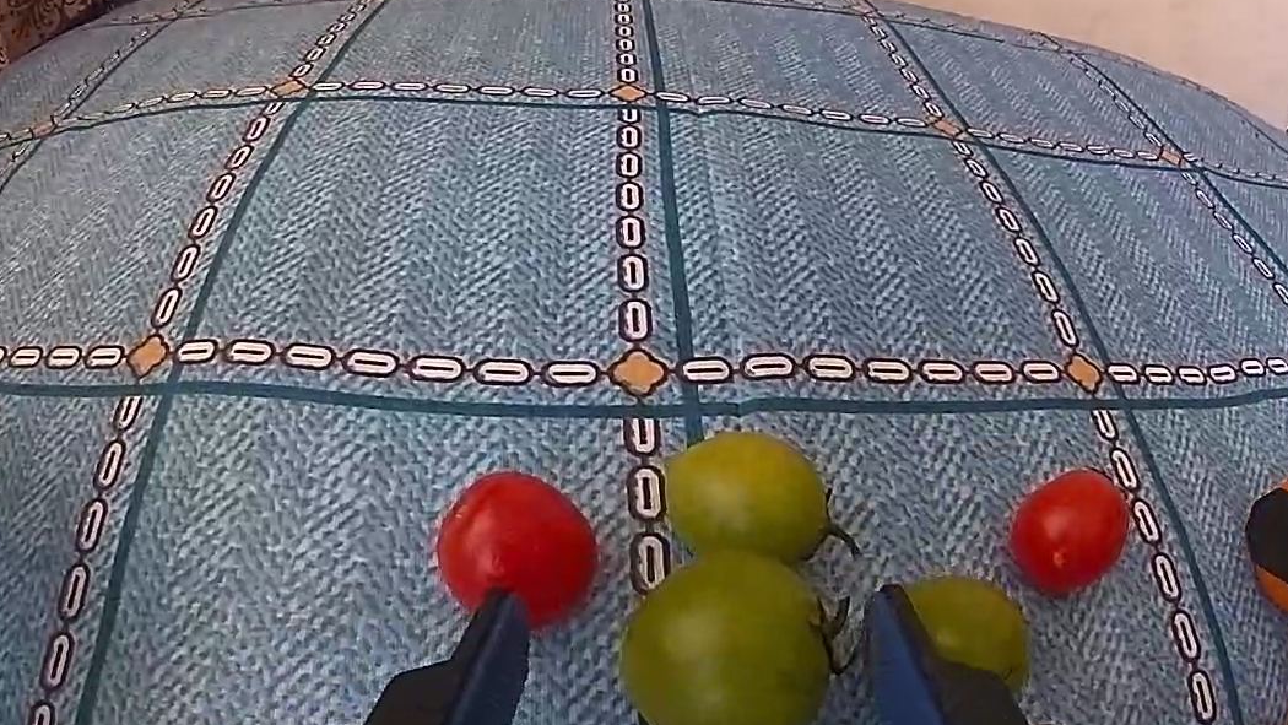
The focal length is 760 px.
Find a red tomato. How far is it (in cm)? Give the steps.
Pixel: (518, 546)
Endpoints: (438, 526), (598, 568)
Size in the image = sqrt((598 - 438)^2 + (568 - 526)^2) = 165 px
Physical size: about 3.0 cm
Distance from the camera = focal length * physical size / size in the image = 760 * 3.0 / 165 = 13.8 cm
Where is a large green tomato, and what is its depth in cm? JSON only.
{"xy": [726, 654], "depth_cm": 11.3}
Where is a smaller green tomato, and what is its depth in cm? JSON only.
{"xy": [969, 629], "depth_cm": 12.3}
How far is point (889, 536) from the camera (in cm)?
16.1
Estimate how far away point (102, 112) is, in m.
0.224
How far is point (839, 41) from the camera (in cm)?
32.6
